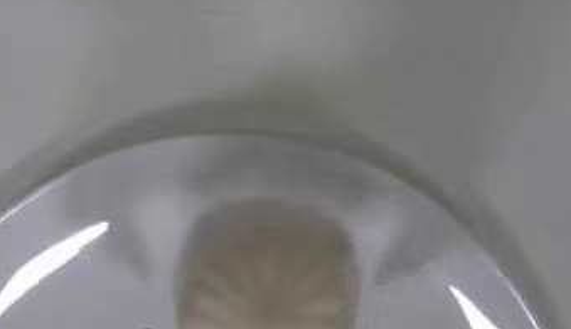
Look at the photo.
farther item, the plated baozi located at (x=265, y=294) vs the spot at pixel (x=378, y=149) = spot at pixel (x=378, y=149)
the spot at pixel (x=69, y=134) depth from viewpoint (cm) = 26.7
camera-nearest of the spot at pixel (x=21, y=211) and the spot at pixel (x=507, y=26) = spot at pixel (x=21, y=211)
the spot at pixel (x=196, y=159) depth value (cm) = 24.9
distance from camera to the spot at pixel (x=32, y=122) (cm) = 26.6
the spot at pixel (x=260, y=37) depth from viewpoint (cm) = 28.2
